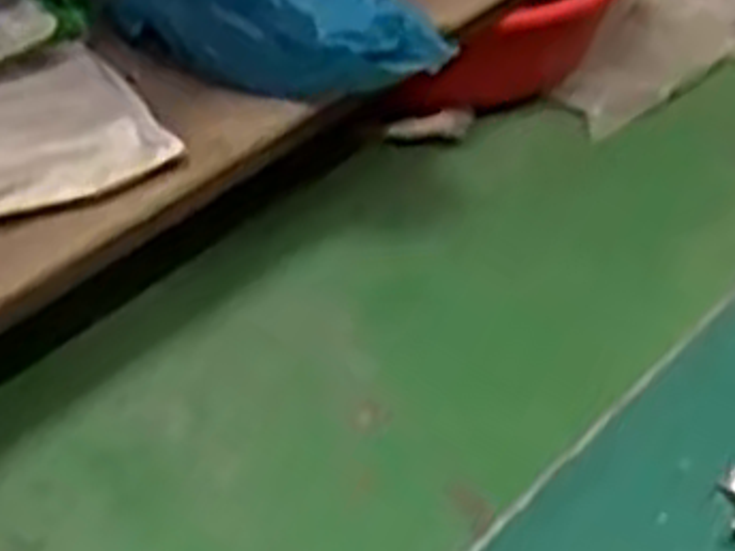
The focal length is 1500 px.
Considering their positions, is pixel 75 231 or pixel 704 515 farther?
pixel 75 231

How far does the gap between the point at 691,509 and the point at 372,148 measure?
1.207m

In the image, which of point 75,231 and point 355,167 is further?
point 355,167

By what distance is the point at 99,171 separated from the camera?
1.165m

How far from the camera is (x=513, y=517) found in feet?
1.193

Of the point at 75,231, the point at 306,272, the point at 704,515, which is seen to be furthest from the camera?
the point at 306,272

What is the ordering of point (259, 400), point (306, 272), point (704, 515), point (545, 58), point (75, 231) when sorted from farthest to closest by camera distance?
point (545, 58), point (306, 272), point (259, 400), point (75, 231), point (704, 515)

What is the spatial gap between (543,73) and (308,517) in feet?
2.015

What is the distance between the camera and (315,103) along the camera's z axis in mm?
1256

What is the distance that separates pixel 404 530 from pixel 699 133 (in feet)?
2.010

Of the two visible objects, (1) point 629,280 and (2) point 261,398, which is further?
(1) point 629,280

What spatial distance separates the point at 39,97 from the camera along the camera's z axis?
48.95 inches

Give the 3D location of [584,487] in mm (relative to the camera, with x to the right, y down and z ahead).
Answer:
(53, 52, 370)

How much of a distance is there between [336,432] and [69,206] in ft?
0.996

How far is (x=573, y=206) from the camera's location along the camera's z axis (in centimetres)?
155.4

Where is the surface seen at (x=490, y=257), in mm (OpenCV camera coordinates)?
(123, -19, 1519)

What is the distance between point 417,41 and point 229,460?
1.262ft

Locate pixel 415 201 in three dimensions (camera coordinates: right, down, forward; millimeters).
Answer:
(48, -75, 1532)

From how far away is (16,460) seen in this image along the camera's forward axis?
1.254 m

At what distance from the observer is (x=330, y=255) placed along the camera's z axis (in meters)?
1.493

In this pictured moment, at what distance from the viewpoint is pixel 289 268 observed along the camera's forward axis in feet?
4.759

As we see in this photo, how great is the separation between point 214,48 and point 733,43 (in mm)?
658

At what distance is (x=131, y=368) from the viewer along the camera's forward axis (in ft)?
4.341
